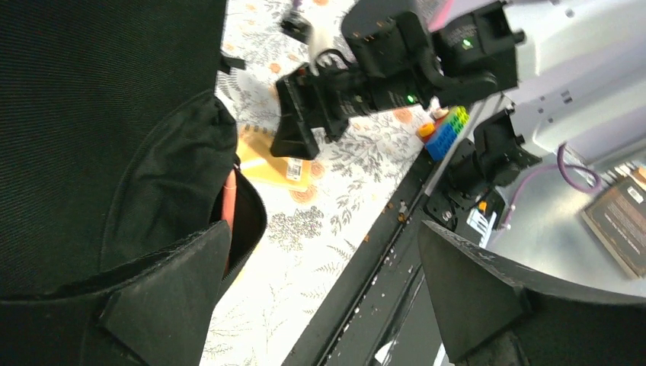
[INFO] the yellow spiral notebook @ <281, 171> fingertip range: 32 cm.
